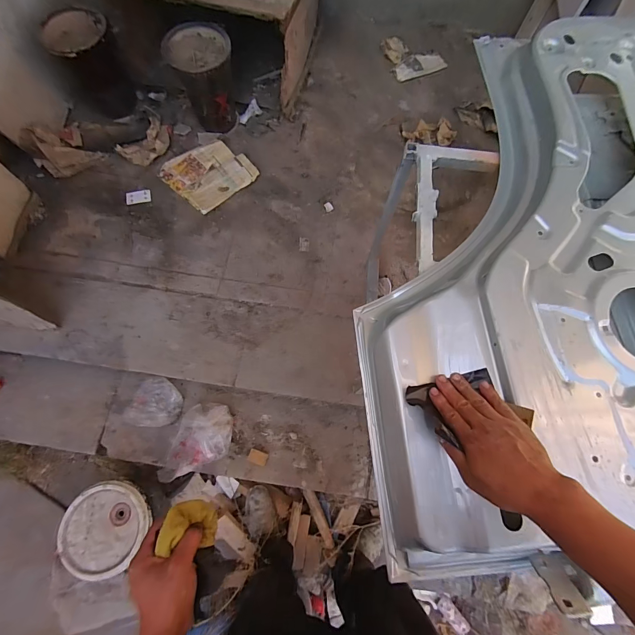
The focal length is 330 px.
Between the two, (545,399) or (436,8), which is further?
(436,8)

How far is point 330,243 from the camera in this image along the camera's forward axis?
53.19 inches

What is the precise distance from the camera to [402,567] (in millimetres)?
487

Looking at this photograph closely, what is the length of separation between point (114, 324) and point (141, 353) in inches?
5.94

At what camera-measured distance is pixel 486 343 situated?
1.712ft

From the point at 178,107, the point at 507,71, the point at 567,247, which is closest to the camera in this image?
the point at 567,247

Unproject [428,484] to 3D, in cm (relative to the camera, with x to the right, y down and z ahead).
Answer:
(15.9, 24.0, 47.9)

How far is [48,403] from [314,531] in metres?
1.105

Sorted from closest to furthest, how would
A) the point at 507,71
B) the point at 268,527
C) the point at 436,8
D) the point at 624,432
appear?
1. the point at 624,432
2. the point at 507,71
3. the point at 268,527
4. the point at 436,8

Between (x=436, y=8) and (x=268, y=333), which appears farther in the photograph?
(x=436, y=8)

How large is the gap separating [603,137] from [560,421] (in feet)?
2.378

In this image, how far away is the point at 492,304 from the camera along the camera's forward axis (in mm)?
532

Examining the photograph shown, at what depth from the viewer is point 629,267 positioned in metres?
0.559

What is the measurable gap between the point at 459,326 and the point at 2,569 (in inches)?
72.19

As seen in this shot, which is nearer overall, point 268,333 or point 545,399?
point 545,399

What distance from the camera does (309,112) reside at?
1.600m

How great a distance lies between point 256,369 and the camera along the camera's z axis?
1.176 meters

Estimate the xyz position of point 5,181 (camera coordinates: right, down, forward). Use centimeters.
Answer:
(-115.6, -50.6, 123.8)

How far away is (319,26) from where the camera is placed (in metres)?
1.695

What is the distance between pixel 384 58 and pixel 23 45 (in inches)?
60.90

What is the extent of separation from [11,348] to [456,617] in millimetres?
1957

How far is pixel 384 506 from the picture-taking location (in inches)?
20.15

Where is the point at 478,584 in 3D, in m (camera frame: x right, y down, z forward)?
(0.593, 0.984, 1.231)
